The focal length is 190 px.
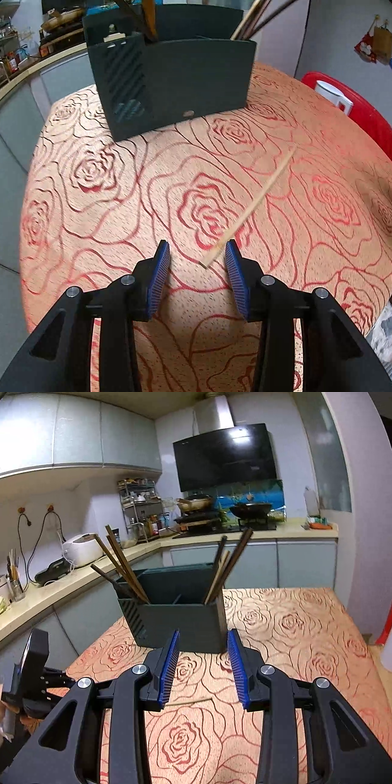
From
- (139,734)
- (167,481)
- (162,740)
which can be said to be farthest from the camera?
(167,481)

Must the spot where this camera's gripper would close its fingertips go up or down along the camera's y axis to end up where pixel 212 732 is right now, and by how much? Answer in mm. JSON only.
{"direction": "down", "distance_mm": 159}

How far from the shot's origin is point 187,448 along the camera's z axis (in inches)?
50.98

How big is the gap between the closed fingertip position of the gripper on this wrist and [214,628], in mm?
198

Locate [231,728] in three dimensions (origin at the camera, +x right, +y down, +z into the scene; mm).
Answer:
(46, 191, 196)

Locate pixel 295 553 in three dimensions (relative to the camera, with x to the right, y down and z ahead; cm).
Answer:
(58.4, -20.5, 96.8)

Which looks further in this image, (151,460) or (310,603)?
(151,460)

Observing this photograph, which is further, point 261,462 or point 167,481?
point 167,481

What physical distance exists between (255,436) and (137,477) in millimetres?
1097

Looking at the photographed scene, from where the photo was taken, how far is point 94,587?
0.83 m

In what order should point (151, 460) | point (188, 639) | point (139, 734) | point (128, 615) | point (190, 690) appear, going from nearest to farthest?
point (139, 734) < point (190, 690) < point (188, 639) < point (128, 615) < point (151, 460)

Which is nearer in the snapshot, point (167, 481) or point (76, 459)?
point (76, 459)

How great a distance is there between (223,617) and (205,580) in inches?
3.36

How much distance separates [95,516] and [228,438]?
4.004 feet

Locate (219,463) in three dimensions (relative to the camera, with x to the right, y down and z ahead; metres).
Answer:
(0.181, -1.028, 1.272)

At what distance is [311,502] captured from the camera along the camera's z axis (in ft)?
3.73

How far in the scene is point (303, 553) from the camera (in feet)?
3.10

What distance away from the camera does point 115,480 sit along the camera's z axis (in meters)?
1.29

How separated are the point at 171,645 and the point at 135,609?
27.7cm

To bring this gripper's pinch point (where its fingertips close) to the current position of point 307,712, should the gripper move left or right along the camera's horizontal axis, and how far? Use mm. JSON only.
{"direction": "right", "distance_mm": 42}

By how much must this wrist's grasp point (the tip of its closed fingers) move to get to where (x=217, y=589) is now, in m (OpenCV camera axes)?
(0.031, -0.035, 0.193)

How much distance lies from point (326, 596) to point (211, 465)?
137.8 cm

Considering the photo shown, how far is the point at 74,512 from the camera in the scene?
121.6 cm

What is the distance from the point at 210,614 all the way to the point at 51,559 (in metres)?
1.39

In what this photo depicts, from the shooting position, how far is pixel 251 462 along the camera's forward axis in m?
1.18

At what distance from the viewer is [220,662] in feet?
1.07

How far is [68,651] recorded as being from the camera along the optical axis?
25.91 inches
